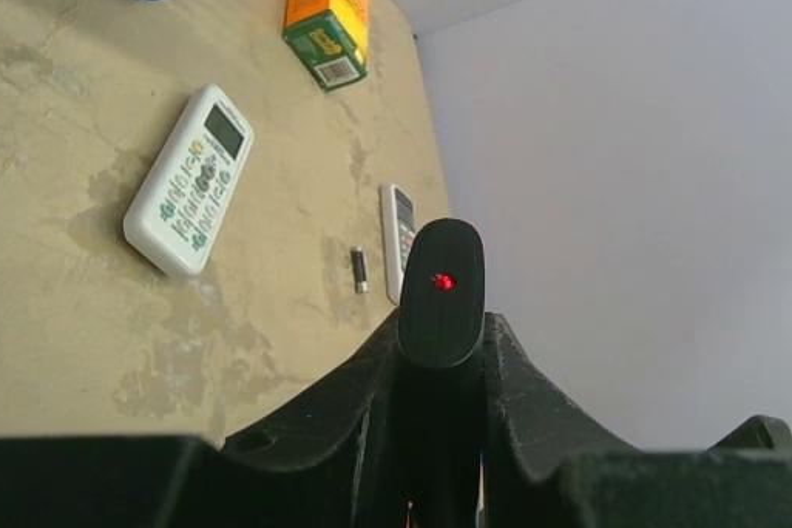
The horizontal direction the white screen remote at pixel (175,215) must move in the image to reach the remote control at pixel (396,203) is right.
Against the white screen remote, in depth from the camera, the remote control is farther.
